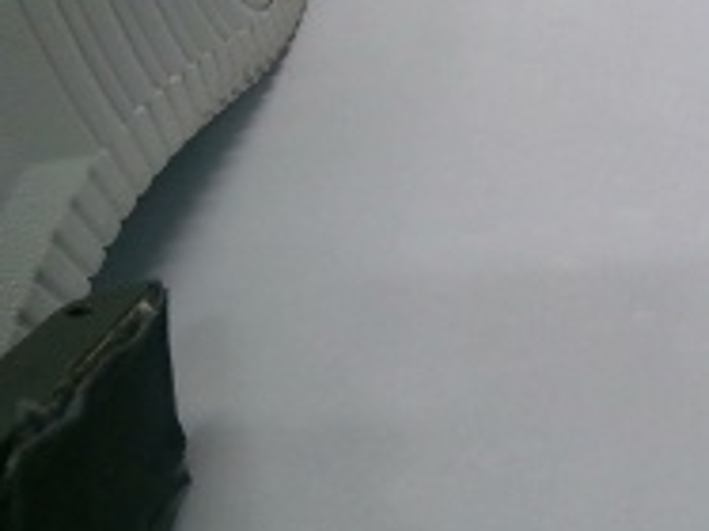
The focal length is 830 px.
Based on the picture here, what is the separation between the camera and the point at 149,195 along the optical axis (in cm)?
14.9

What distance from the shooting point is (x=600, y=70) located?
0.135m

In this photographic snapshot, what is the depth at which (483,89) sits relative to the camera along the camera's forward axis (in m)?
0.141

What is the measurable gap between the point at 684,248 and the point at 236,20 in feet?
0.282

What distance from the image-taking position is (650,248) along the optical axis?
0.108m

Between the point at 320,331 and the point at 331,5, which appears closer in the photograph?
the point at 320,331

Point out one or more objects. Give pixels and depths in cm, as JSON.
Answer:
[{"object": "grey-blue mat", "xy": [540, 168], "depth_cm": 12.4}]

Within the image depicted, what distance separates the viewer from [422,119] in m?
0.141

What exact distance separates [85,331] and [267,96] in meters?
0.084

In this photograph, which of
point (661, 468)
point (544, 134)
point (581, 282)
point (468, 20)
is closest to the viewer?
point (661, 468)

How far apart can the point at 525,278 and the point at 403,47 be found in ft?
0.212

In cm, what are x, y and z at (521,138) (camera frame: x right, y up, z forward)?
(2.7, 2.0, 12.9)

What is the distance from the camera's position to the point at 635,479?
0.087m

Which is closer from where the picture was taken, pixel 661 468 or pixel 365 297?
pixel 661 468

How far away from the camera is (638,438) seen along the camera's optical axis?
91 mm

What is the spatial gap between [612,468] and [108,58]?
8.4 centimetres

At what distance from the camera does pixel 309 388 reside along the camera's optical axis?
4.35 inches

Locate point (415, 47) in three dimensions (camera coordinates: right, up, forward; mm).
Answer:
(12, 41, 156)
